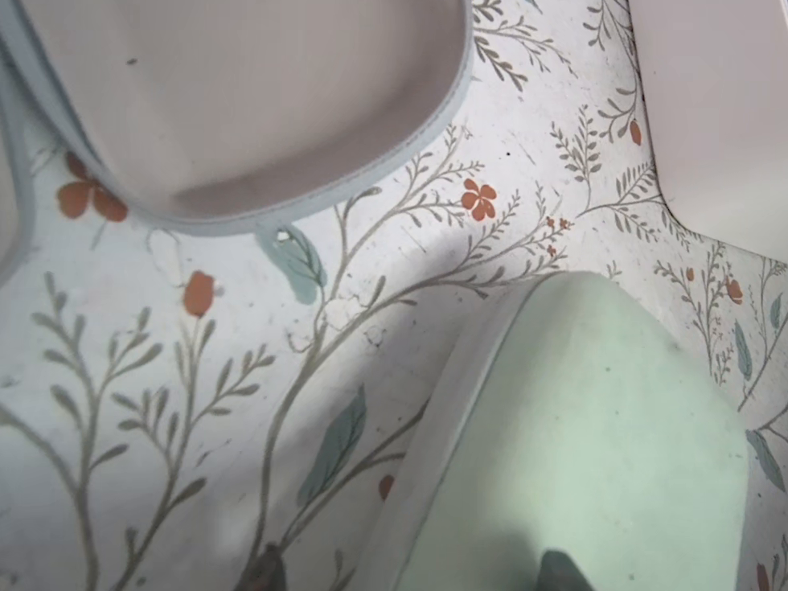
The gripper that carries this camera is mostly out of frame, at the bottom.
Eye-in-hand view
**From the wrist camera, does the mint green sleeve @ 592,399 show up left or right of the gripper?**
Right.

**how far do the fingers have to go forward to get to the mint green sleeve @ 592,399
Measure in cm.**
Close to 2.9 cm.

